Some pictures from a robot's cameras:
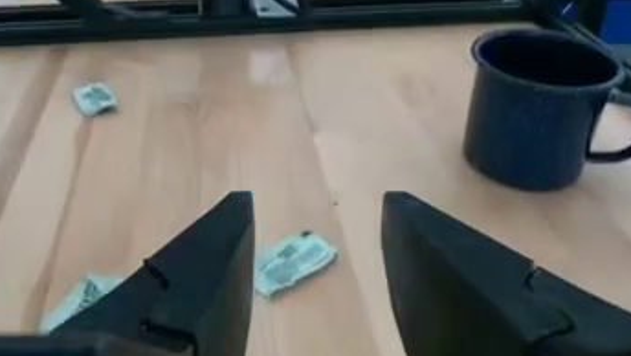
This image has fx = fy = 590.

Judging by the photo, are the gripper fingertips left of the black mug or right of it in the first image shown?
Left.

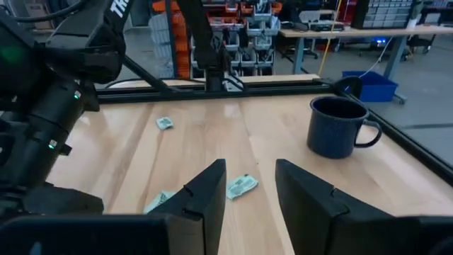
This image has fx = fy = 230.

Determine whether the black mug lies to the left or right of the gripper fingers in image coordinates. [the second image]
Right.

